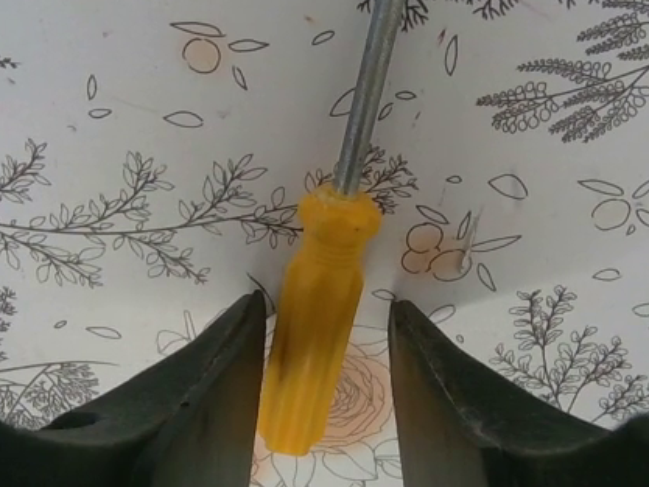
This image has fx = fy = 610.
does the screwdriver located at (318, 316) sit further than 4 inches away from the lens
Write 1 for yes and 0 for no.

1

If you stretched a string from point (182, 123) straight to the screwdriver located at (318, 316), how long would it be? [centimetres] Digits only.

5.1

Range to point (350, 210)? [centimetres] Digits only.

12.7

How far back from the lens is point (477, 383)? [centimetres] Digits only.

9.1

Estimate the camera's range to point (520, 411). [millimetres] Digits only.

80

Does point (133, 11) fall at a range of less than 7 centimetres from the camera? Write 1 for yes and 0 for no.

0

